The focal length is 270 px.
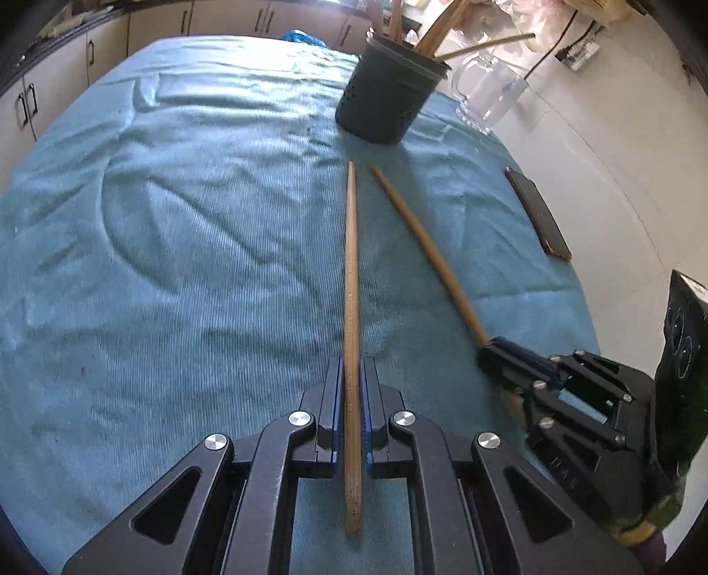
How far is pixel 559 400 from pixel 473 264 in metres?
0.132

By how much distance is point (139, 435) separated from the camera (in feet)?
0.259

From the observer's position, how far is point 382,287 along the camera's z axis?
0.161 meters

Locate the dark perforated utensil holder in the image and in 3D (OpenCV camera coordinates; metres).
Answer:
(385, 97), at (0.028, -0.167, 0.186)

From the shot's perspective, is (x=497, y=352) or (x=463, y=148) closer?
(x=497, y=352)

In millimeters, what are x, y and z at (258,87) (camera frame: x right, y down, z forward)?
(-100, -222, 215)

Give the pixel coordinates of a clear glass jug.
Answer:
(487, 93)

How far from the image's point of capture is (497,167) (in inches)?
13.62

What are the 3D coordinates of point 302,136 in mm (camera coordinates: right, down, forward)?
(-42, -132, 197)

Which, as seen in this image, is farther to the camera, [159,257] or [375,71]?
[375,71]

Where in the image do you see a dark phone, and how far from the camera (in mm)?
[538,215], 313 mm

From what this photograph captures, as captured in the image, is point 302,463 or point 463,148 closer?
point 302,463

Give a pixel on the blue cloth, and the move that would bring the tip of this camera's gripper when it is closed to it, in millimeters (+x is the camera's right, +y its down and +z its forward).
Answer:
[177,221], offset (-99, -76, -3)

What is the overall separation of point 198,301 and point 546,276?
0.338m

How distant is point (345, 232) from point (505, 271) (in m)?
0.157

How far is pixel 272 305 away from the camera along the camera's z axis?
0.431 ft

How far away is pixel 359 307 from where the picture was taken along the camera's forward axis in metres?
0.150

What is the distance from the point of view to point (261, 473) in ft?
0.179

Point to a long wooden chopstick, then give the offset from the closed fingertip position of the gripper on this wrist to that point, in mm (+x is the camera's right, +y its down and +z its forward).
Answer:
(352, 266), offset (0, -51, 22)

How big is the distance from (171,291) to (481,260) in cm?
22.6

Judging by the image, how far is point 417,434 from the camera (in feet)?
0.235

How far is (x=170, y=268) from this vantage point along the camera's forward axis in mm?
117
